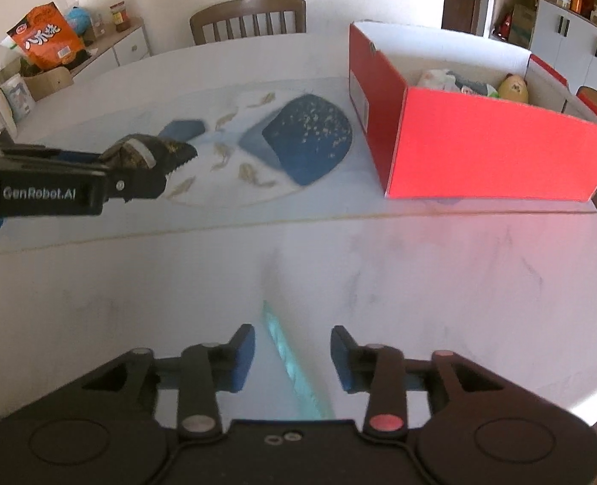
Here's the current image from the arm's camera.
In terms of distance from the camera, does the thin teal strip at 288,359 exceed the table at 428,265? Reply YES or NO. NO.
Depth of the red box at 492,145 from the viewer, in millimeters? 221mm.
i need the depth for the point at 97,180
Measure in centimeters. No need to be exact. 12cm.
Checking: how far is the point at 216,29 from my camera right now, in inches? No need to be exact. 41in.
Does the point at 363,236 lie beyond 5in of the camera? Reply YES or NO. YES.
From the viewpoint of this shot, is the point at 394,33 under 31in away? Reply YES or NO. YES.
